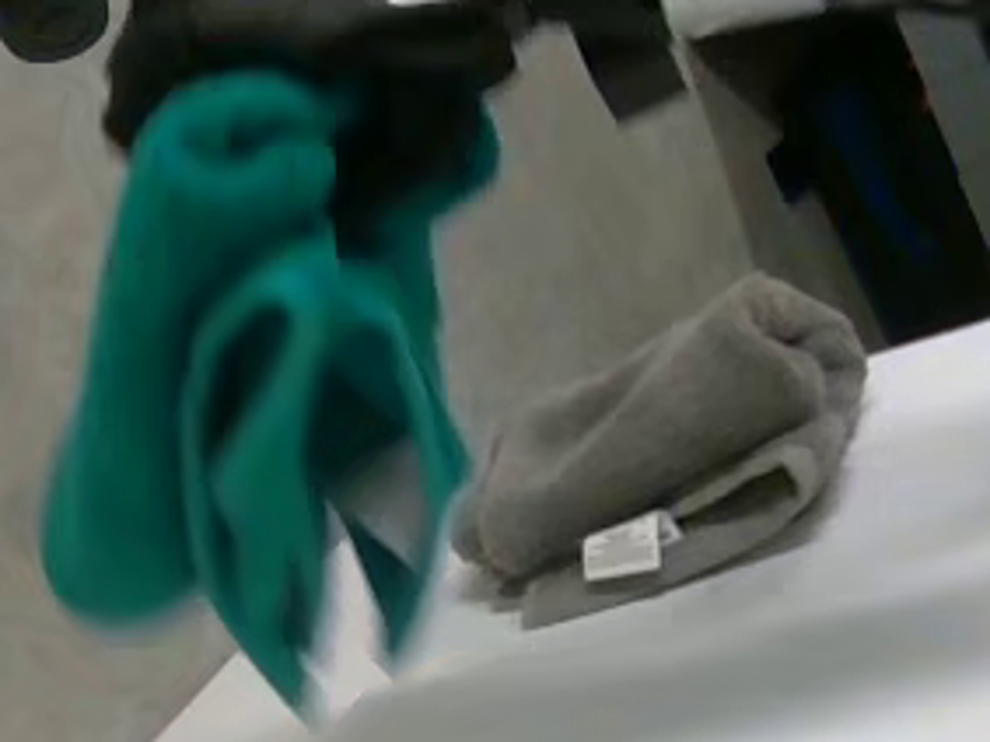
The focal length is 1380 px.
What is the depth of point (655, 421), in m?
0.656
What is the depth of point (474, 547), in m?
0.743
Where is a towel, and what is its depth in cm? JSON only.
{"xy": [722, 425], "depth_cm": 63.7}
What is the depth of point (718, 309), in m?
0.658
